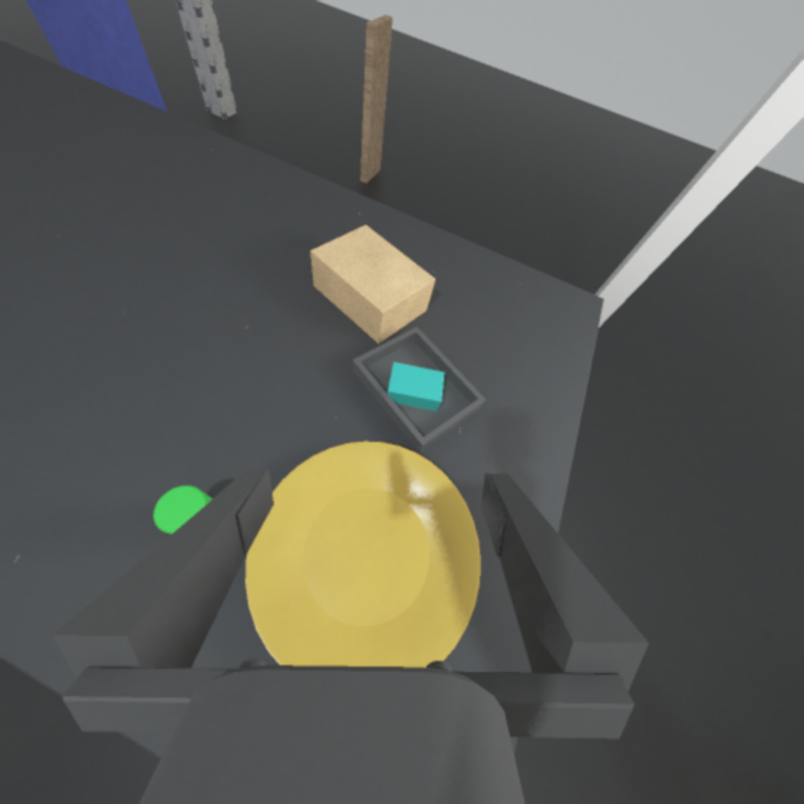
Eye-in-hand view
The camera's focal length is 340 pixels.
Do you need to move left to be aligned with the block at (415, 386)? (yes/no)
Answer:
no
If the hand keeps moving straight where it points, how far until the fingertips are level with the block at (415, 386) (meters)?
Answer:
In the pointing direction, the distance still to close between the jaws and the block at (415, 386) is 0.270 meters.
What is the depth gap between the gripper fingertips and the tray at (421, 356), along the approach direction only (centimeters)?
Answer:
The fingertips would draw level with the tray at (421, 356) after a forward move of 33.9 centimeters.
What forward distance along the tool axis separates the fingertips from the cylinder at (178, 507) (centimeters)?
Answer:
Along where the gripper points, the separation between its tips and the cylinder at (178, 507) is 10.9 centimeters.
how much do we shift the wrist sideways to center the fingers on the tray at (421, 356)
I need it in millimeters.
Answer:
Taken left-right from the claw, the tray at (421, 356) is located 34 millimeters to the right.
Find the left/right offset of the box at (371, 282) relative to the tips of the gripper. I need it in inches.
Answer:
The sideways correction needed to align the end effector with the box at (371, 282) is 1.3 inches to the left.
